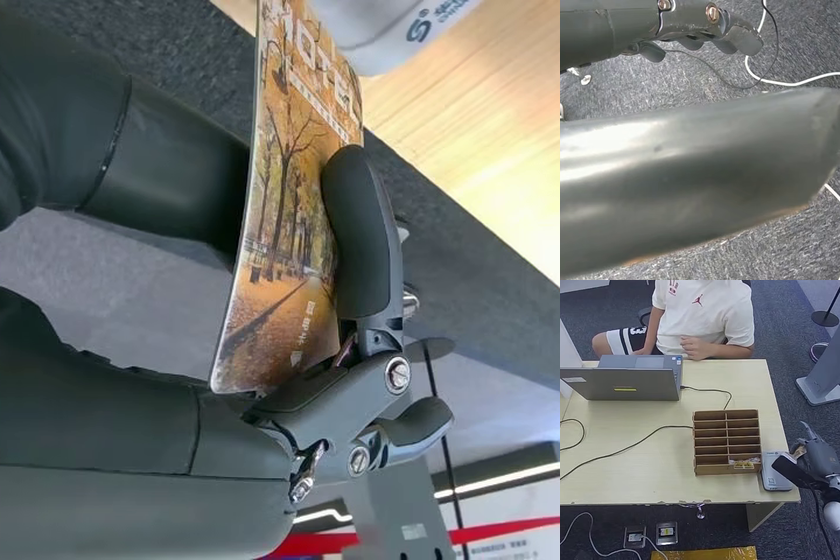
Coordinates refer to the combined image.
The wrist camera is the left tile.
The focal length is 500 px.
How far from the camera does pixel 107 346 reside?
1.957 m

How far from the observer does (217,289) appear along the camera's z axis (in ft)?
5.574

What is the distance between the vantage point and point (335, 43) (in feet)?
0.515

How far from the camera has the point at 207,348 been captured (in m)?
2.041

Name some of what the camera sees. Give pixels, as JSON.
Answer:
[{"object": "hotel-printed card", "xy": [289, 198]}]

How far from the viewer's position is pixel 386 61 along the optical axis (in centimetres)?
16.6

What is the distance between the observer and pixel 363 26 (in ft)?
0.507
